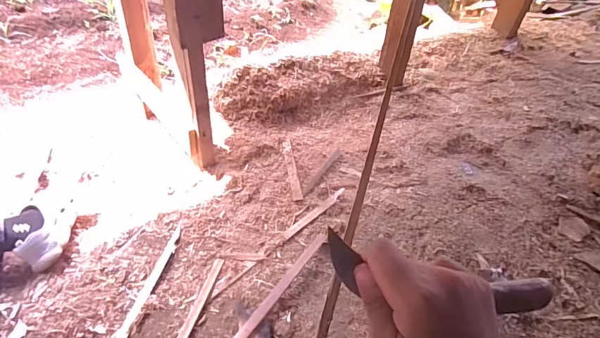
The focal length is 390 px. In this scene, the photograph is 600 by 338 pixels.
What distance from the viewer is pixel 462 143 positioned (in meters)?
1.387

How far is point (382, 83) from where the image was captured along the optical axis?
1611 millimetres

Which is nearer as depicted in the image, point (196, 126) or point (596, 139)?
point (196, 126)

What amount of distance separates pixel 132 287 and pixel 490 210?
3.175 ft

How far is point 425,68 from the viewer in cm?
175.7

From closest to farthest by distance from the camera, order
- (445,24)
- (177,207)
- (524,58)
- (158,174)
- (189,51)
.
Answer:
(189,51)
(177,207)
(158,174)
(524,58)
(445,24)

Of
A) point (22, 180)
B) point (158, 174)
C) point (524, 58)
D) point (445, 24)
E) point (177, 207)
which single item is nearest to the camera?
point (177, 207)

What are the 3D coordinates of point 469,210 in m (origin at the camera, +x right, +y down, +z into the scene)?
(0.485, 0.118, 1.131)

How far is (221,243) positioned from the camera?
1.000m

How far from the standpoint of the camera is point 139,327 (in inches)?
32.30

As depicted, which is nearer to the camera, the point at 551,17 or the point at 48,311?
the point at 48,311

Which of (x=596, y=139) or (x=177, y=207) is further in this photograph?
(x=596, y=139)

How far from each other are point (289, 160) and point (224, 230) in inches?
12.91

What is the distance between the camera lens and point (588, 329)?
0.862m

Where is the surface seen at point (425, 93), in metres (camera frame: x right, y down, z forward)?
(0.525, -0.316, 1.648)

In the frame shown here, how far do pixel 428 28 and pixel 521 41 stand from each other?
47.3 cm

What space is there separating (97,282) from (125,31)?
91.3cm

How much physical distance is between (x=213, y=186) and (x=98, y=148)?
32.02 inches

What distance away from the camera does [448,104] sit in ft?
5.264

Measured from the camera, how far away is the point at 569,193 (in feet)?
3.863

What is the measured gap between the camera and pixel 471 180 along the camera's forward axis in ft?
4.078

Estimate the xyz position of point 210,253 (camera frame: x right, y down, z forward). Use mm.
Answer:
(-221, 209, 979)

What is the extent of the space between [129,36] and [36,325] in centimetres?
98.3
